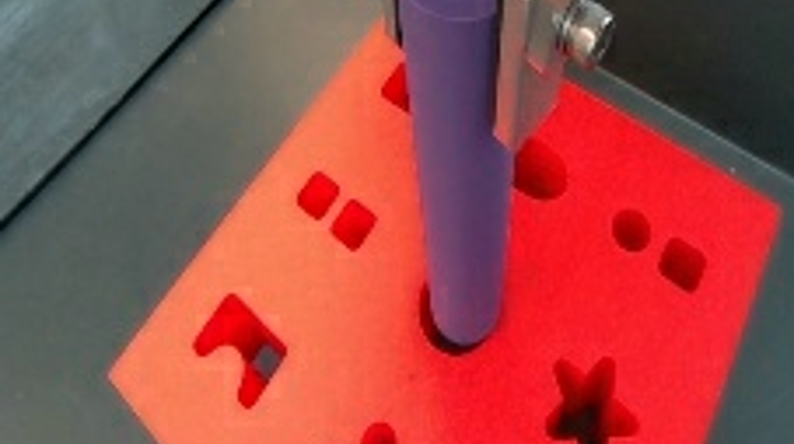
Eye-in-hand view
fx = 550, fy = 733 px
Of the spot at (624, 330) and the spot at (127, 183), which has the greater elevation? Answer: The spot at (624, 330).
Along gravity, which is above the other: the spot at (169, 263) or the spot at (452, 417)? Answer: The spot at (452, 417).
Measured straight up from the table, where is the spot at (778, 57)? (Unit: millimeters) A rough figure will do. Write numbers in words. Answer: Forty-eight millimetres.
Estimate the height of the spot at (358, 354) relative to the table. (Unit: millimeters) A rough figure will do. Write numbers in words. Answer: Forty-eight millimetres.
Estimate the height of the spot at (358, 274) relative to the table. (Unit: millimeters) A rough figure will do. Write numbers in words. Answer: Forty-eight millimetres.
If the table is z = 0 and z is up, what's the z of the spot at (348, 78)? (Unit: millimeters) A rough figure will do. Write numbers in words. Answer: Forty-six millimetres.
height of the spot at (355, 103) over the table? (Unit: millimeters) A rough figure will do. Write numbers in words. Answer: Forty-six millimetres.
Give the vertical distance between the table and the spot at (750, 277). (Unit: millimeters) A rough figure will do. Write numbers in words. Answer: Forty-nine millimetres.
